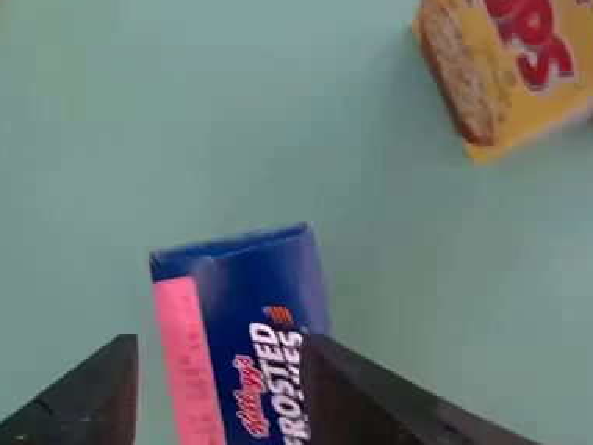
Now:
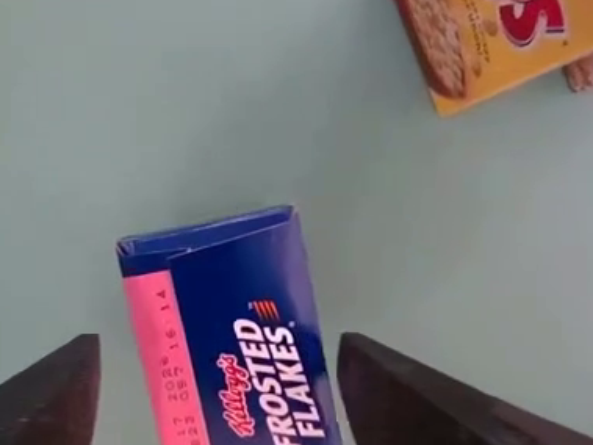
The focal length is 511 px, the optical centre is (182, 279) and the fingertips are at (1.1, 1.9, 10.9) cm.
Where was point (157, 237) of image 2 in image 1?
[185, 247]
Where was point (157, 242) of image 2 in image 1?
[184, 251]
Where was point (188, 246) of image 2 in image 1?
[210, 255]
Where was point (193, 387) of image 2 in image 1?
[212, 387]
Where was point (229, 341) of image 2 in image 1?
[245, 343]
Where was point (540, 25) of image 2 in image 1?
[552, 72]
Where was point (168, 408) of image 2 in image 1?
[187, 406]
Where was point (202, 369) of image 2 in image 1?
[220, 369]
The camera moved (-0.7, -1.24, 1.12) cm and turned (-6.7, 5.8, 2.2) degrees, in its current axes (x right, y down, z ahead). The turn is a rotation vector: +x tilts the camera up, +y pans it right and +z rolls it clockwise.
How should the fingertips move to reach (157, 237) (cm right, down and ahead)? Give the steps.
Same point in image 1: (185, 247)
Lens distortion: small
Without the rotation = (185, 247) rotated by (6.7, -5.8, -2.2) degrees = (130, 187)
Disparity in y = 187 − 237 = -50 px
Pixels from centre = 187 − 279 = -92 px
Depth = (focal length × move down − pixels from centre × move ahead) ÷ disparity = (511 × (-1.24) − (-92) × 1.12) ÷ (-50) = (-633.64 − (-103.04)) ÷ (-50) = -530.6 ÷ (-50) = 10.6 cm
Right of the camera = (x − centre x) × depth ÷ focal length = (157 − 182) × 10.6 ÷ 511 = -0.5 cm
Down from the camera = (y − centre y) × depth ÷ focal length = (237 − 279) × 10.6 ÷ 511 = -0.9 cm
Offset = (right, down, depth) − fingertips = (-0.5, -0.9, 10.6) − (1.1, 1.9, 10.9) = (-1.6, -2.8, -0.3) cm
Between the fingers? no
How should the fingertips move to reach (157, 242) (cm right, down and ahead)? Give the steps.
Same point in image 1: (184, 251)
Lens distortion: small
Without the rotation = (184, 251) rotated by (6.7, -5.8, -2.2) degrees = (129, 191)
Disparity in y = 191 − 242 = -51 px
Pixels from centre = 191 − 279 = -88 px
Depth = (focal length × move down − pixels from centre × move ahead) ÷ disparity = (511 × (-1.24) − (-88) × 1.12) ÷ (-51) = (-633.64 − (-98.56)) ÷ (-51) = -535.08 ÷ (-51) = 10.5 cm
Right of the camera = (x − centre x) × depth ÷ focal length = (157 − 182) × 10.5 ÷ 511 = -0.5 cm
Down from the camera = (y − centre y) × depth ÷ focal length = (242 − 279) × 10.5 ÷ 511 = -0.8 cm
Offset = (right, down, depth) − fingertips = (-0.5, -0.8, 10.5) − (1.1, 1.9, 10.9) = (-1.6, -2.7, -0.4) cm
Between the fingers? no
